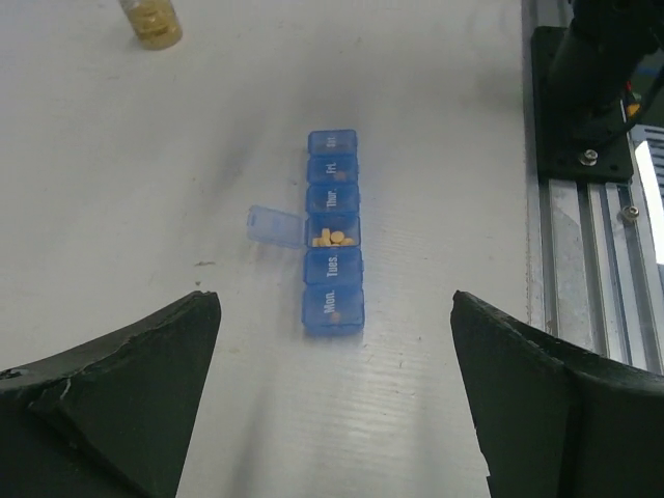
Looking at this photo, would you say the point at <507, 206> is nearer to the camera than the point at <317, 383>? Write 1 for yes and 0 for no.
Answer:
0
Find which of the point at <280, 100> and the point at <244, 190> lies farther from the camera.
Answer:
point at <280, 100>
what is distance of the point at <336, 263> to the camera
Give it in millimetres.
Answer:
272
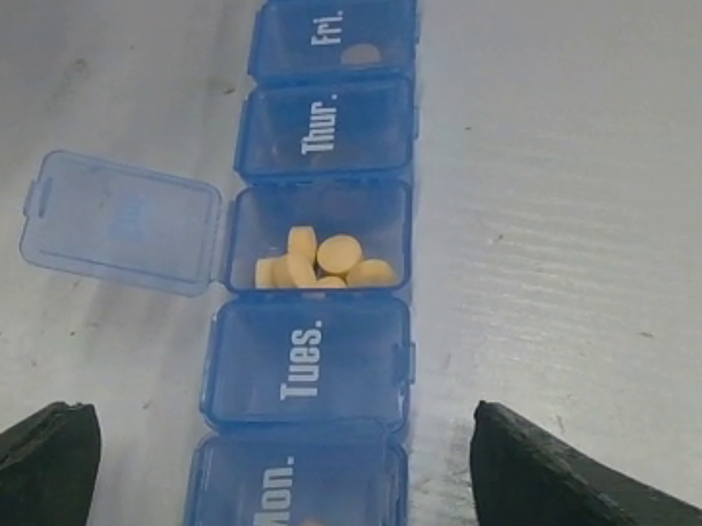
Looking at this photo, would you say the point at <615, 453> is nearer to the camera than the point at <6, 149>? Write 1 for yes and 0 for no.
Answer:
1
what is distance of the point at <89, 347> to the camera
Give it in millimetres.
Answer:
176
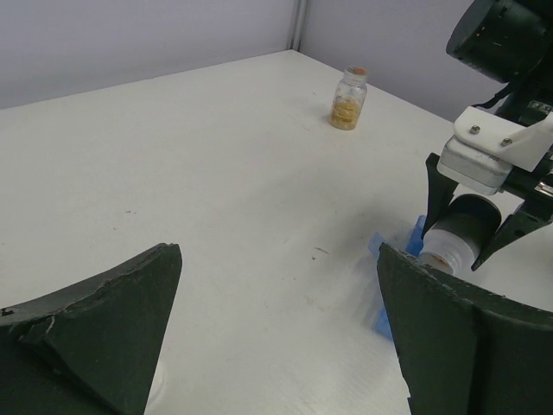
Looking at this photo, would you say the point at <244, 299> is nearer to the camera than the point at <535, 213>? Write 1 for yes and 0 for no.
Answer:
0
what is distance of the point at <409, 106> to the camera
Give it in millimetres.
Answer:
703
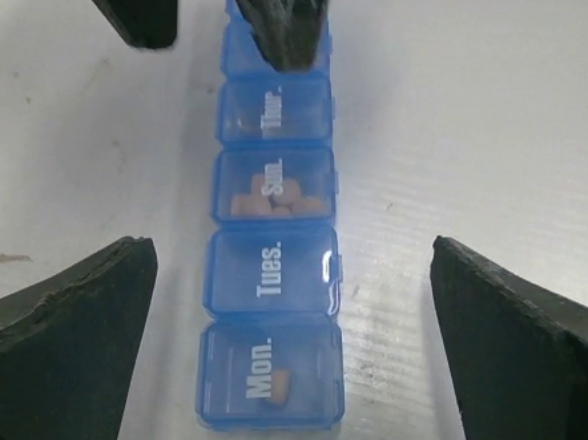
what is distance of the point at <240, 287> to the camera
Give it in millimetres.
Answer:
152
